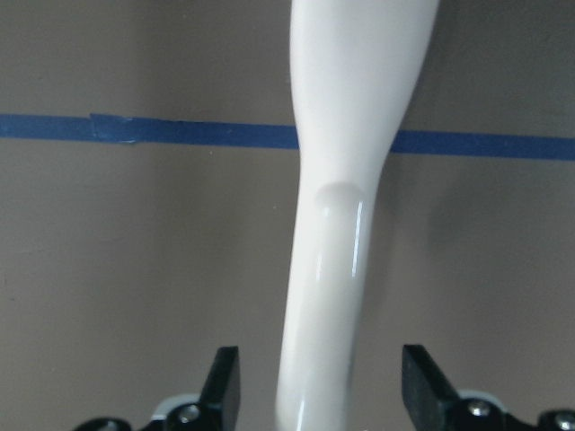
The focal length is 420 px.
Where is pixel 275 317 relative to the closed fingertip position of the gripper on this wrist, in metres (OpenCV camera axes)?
(-0.020, -0.007, 0.051)

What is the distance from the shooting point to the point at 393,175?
0.18m

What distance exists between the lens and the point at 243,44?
0.510 feet

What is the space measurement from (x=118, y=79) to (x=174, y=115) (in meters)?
0.02

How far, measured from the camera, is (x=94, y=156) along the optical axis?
172 millimetres

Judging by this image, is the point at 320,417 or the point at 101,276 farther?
the point at 101,276

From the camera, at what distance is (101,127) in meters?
0.17

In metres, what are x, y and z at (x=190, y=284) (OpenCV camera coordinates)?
(-0.049, 0.035, 0.200)

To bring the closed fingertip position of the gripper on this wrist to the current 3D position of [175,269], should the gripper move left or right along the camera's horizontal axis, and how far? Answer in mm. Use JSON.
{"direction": "left", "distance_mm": 66}

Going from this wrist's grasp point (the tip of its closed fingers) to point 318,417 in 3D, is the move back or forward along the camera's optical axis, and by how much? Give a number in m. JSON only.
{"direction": "back", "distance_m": 0.023}

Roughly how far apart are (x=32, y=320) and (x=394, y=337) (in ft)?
0.60

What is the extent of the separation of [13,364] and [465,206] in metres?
0.24

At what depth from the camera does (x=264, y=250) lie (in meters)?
0.19

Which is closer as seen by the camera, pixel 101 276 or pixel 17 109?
pixel 17 109

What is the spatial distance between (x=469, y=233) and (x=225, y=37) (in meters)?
0.14

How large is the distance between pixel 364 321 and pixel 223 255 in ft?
0.26

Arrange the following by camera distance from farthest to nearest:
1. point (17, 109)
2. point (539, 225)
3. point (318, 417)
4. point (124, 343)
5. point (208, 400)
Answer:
point (124, 343) → point (539, 225) → point (17, 109) → point (318, 417) → point (208, 400)

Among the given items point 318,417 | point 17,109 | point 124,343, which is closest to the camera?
point 318,417

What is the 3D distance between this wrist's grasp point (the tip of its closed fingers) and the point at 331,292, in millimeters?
45

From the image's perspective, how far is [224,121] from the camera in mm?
168

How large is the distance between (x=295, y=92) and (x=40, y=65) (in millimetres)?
102

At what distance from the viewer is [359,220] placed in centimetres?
13.1

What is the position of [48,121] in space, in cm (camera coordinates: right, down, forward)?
(-9.8, -3.6, 16.5)

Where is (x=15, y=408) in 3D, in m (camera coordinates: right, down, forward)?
(-0.156, 0.110, 0.232)

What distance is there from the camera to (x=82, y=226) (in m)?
0.19

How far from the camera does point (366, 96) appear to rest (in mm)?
117

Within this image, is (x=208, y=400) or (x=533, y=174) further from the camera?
(x=533, y=174)
